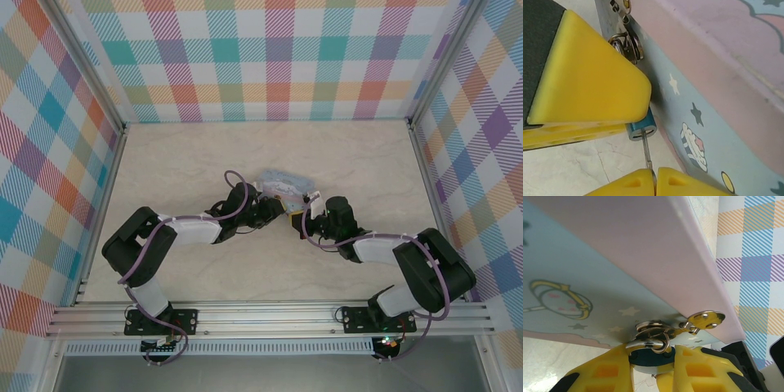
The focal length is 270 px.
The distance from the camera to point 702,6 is 62 mm.
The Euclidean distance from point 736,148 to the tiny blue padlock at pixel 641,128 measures 38 mm.
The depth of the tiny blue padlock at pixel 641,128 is 94 mm.
